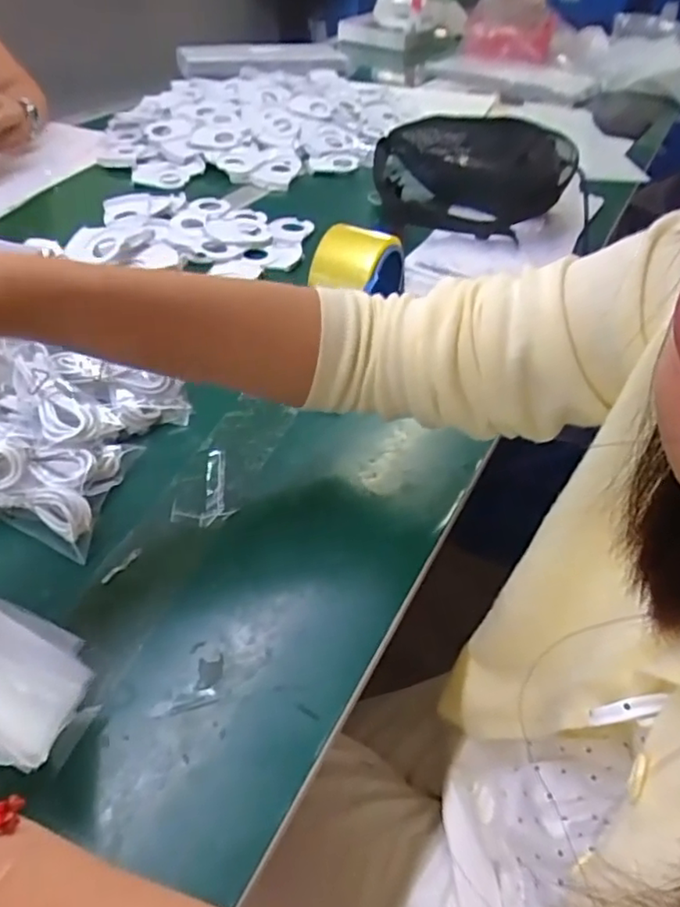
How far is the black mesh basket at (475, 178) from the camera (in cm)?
83.8
